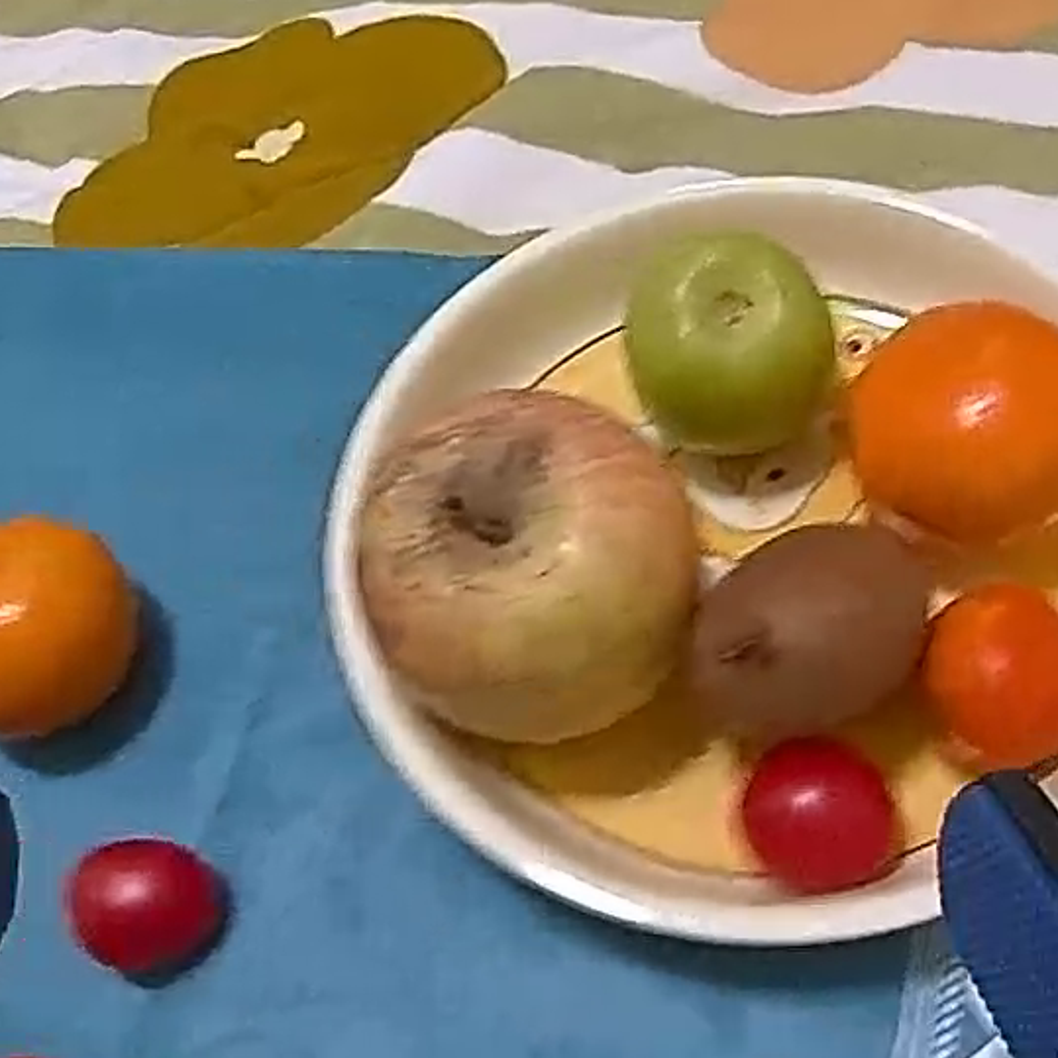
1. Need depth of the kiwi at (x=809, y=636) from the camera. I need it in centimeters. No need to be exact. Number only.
20
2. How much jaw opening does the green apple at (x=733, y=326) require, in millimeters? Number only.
49
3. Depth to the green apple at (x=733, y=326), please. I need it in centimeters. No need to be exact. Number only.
27
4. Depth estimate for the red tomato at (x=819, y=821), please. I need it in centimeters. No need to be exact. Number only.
21
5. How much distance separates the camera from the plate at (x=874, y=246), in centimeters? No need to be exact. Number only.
31
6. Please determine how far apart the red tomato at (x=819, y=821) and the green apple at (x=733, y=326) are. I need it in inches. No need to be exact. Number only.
4
